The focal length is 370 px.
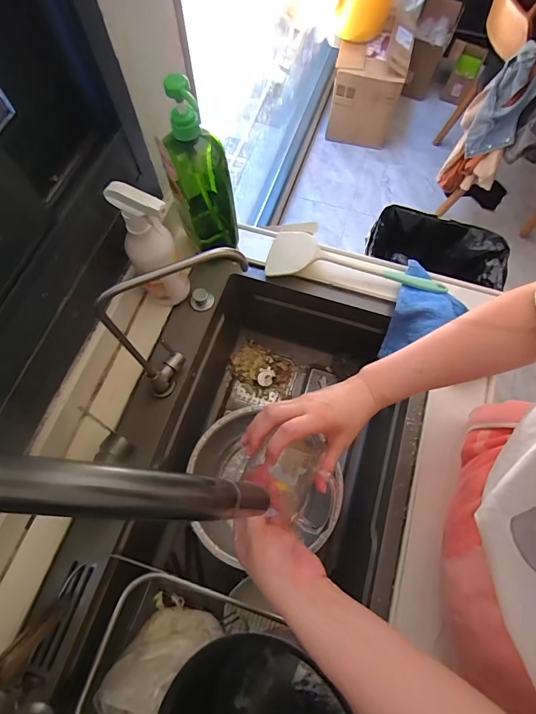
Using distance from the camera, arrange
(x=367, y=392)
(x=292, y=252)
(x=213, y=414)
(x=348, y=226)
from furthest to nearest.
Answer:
1. (x=348, y=226)
2. (x=213, y=414)
3. (x=292, y=252)
4. (x=367, y=392)

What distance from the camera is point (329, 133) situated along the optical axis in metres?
1.781

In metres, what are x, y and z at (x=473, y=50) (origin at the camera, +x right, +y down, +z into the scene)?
(1.032, -1.545, 1.873)

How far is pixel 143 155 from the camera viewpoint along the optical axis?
1.787 ft

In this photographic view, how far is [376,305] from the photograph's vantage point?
0.648 metres

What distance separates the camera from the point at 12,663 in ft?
1.380

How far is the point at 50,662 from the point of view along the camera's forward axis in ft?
1.536

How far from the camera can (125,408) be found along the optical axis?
56.5 centimetres

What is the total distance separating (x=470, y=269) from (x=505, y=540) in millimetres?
685

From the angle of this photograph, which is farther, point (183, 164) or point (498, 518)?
point (183, 164)

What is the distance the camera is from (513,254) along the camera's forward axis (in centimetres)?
169.8

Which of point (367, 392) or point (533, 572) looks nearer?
point (533, 572)

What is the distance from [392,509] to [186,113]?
23.46 inches

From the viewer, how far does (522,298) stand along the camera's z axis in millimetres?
385

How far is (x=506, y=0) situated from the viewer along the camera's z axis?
107.2cm

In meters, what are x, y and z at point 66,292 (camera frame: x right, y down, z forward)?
(-0.287, -0.091, 0.529)

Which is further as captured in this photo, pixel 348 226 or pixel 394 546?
pixel 348 226

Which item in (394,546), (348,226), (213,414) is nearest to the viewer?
(394,546)

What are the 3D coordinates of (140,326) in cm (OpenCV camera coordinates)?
(-21.3, -5.0, 62.3)

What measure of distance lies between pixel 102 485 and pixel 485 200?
196.9 centimetres

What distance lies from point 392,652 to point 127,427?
431 millimetres

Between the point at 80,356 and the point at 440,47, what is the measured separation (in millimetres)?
2226

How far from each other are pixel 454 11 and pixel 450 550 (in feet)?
7.636
